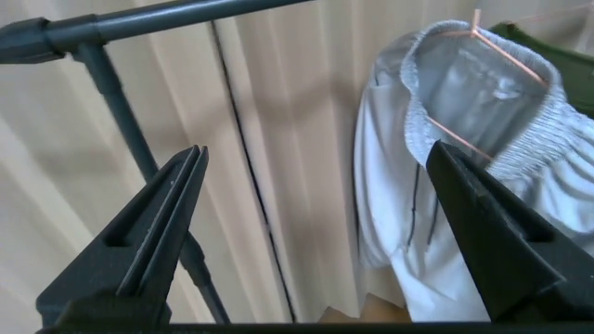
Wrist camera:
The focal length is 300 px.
the point at (537, 227) z distance from camera: 0.103 metres.
range to the point at (549, 128): 0.249 metres.
the point at (549, 128) → the point at (541, 235) length: 0.204 metres.
range to the point at (541, 235): 0.102 metres.
the point at (552, 160) depth value: 0.267 metres.
est. distance the point at (537, 227) to the point at (552, 160): 0.223 metres.
the point at (436, 132) vs the point at (535, 154) farther: The point at (436, 132).
